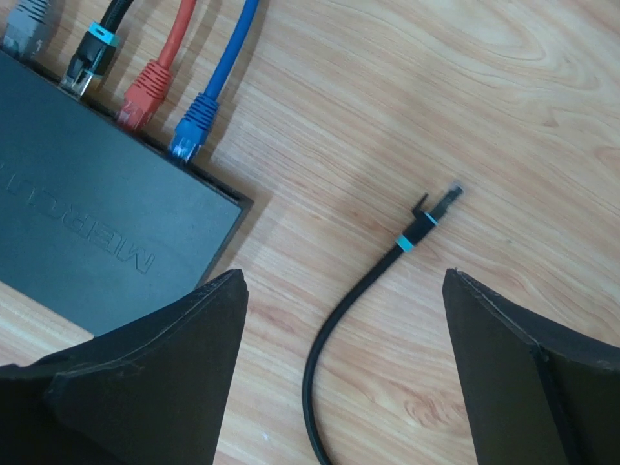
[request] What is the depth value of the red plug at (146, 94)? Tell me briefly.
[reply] The red plug at (146, 94) has a depth from the camera of 7.6in.
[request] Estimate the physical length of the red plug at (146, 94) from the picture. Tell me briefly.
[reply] At its longest, the red plug at (146, 94) measures roughly 1.4in.
